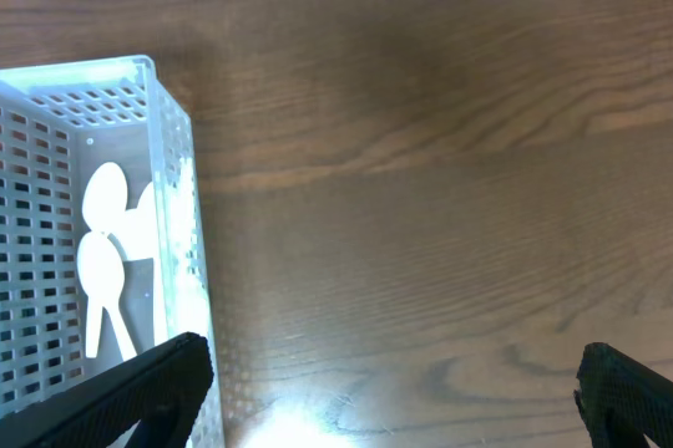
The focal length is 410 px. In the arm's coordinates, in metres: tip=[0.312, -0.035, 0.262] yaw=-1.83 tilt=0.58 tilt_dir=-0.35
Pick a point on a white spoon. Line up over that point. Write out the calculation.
White spoon: pixel (100, 268)
Spot straight below the gripper: (373, 306)
Gap right in the picture ≈ -0.235 m
Gap up in the picture ≈ 0.032 m
Picture right, in the arm's axes = (cos(yaw), sin(yaw)) = (cos(-1.83), sin(-1.83)) = (-0.256, -0.967)
Picture up, in the arm's axes = (-sin(yaw), cos(yaw)) = (0.967, -0.256)
Move = gap right × picture right + gap up × picture up = -0.235 × (-0.256, -0.967) + 0.032 × (0.967, -0.256) = (0.091, 0.219) m
New position = tip + move = (0.312, -0.035) + (0.091, 0.219) = (0.403, 0.184) m
Length of the move = √(0.091² + 0.219²) = 0.237 m
Lined up already (within 0.02 m)? 0.237 ≥ 0.02, so no
